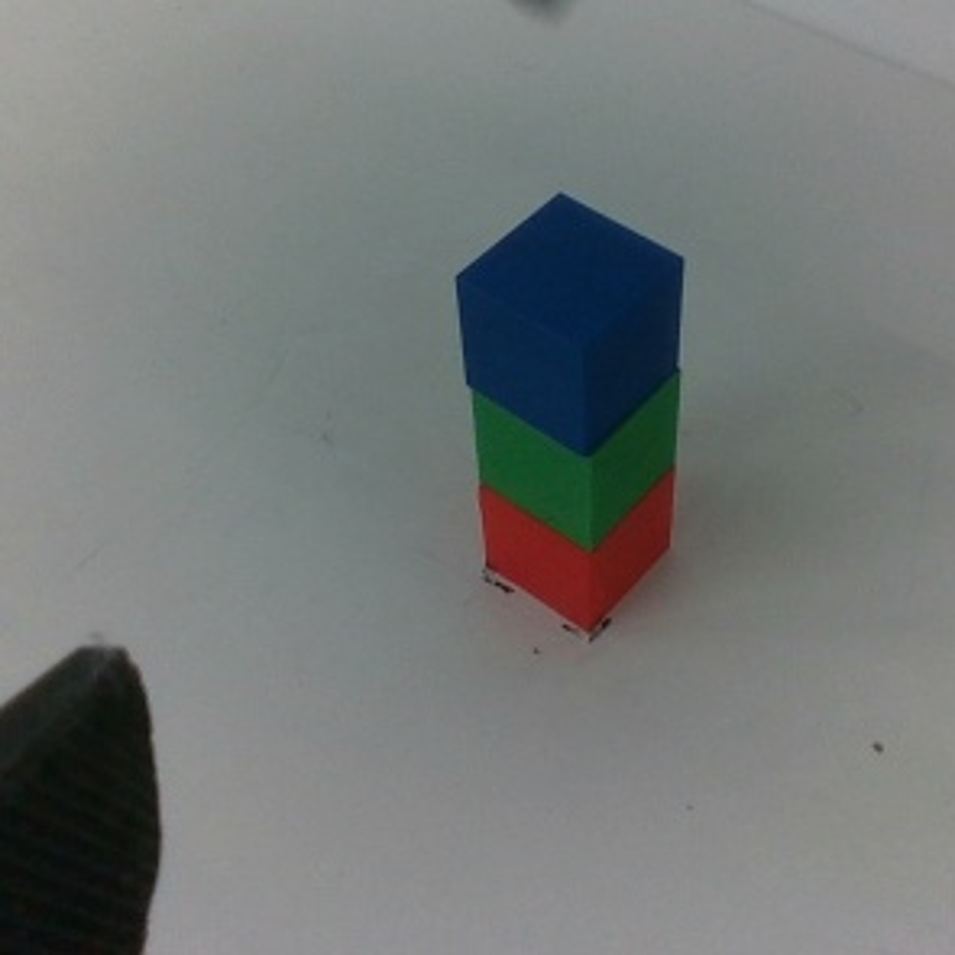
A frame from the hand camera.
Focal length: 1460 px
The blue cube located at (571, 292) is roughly 7.2 centimeters across.
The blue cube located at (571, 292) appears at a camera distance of 43.0 centimeters.
